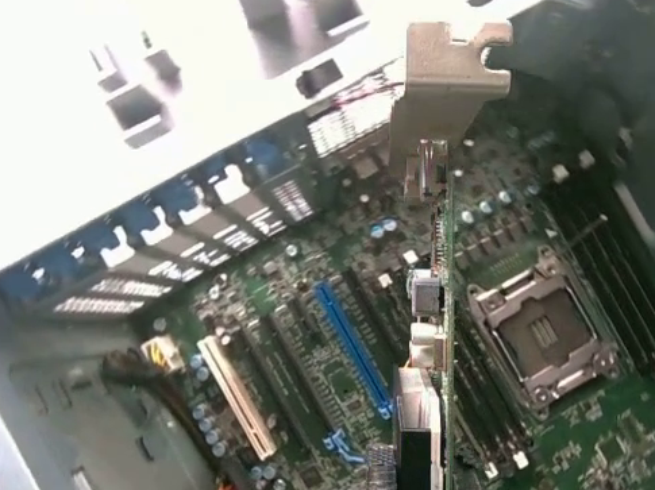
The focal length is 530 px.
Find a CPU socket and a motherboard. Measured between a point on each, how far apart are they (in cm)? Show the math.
CPU socket: pixel (531, 319), depth: about 35.5 cm
Motherboard: pixel (592, 397), depth: about 35.7 cm
Gap in the image plane: about 6.7 cm
Depth gap = 35.7 - 35.5 = 0.2 cm
Straight-line distance = sqrt(gap in the image plane^2 + depth gap^2) = sqrt(6.7^2 + 0.2^2) = 6.7 cm
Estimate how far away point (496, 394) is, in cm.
35.1
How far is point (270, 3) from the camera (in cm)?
36.6
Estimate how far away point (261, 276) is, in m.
0.354
